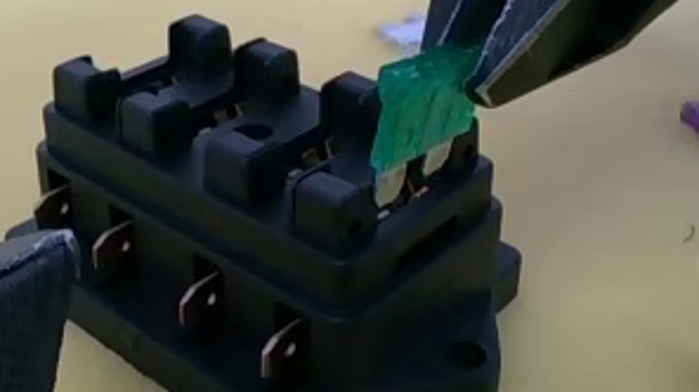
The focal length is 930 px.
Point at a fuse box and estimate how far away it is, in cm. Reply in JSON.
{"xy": [268, 272], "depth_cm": 12.5}
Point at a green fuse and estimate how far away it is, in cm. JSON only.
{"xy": [414, 109], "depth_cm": 11.2}
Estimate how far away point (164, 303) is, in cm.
13.9
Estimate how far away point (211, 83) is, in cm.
15.3
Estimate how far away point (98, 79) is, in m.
0.147
